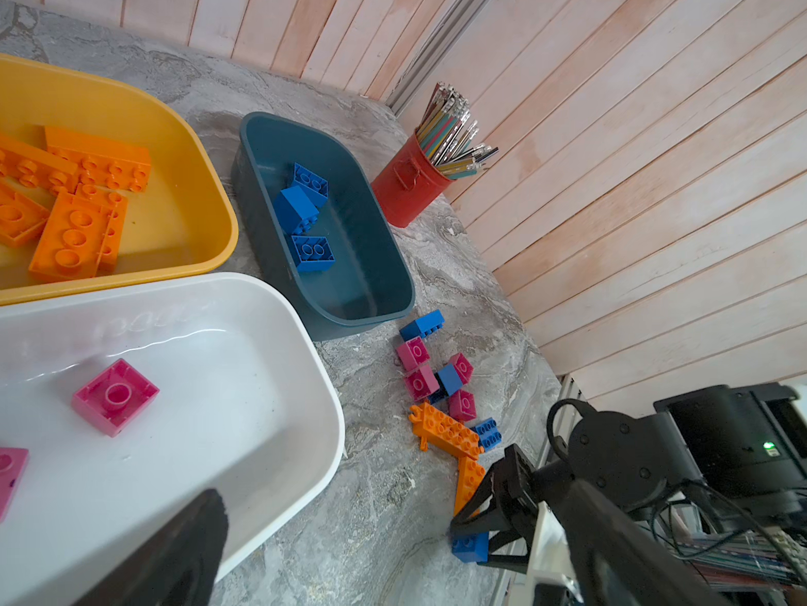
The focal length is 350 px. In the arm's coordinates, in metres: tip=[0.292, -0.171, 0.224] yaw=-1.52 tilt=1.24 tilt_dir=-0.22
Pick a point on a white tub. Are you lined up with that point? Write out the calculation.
White tub: at (230, 362)
Where the gripper would land if it went straight down: (189, 567)
Offset right in the picture ≈ -0.013 m, ignoring height (the point only appears right of the landing spot because of the viewpoint)
Offset up in the picture ≈ 0.133 m
Picture right, in the arm's axes = (cos(yaw), sin(yaw)) = (cos(-1.52), sin(-1.52)) = (0.051, -0.999)
Picture up, in the arm's axes = (-sin(yaw), cos(yaw)) = (0.999, 0.051)
Move = offset right * picture right + offset up * picture up = -0.013 * (0.051, -0.999) + 0.133 * (0.999, 0.051) = (0.132, 0.020) m
New position = tip + move = (0.292, -0.171) + (0.132, 0.020) = (0.424, -0.151) m
Length of the move = sqrt(0.132^2 + 0.020^2) = 0.134 m
Lined up (within 0.02 m)? 0.134 >= 0.02, so no
